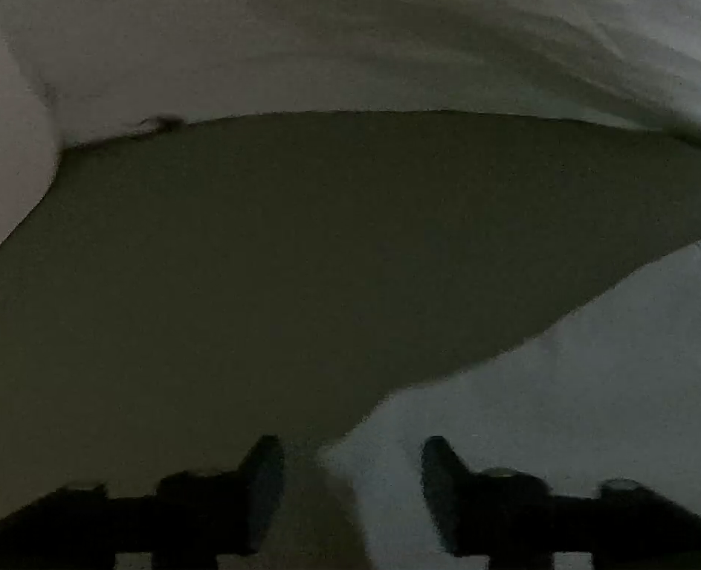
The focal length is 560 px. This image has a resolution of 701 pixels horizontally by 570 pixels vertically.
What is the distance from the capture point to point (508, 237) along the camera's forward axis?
31.0 cm

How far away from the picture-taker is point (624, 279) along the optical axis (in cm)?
27.9

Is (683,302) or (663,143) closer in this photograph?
(683,302)

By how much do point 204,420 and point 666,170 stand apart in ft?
1.096

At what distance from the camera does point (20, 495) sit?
0.222 m

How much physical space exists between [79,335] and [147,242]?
7.7 cm

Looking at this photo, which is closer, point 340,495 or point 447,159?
point 340,495

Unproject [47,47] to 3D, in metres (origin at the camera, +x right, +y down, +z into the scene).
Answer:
(-0.238, -0.191, 0.366)

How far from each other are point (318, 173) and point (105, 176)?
16.6cm

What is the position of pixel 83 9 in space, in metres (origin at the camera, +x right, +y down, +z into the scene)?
(-0.205, -0.215, 0.359)

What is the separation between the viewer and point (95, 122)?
416 mm

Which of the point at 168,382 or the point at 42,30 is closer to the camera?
the point at 168,382

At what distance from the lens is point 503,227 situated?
31.6 centimetres

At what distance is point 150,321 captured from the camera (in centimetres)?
29.1

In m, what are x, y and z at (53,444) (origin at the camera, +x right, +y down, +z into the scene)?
(-0.148, 0.078, 0.242)

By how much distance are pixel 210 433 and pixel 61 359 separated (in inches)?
4.21

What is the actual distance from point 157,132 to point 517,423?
1.155 ft

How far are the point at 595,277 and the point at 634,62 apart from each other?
0.151 metres

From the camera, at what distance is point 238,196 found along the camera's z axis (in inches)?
14.05

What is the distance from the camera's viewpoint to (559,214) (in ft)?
1.046

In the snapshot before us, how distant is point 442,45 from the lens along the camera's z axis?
356 millimetres
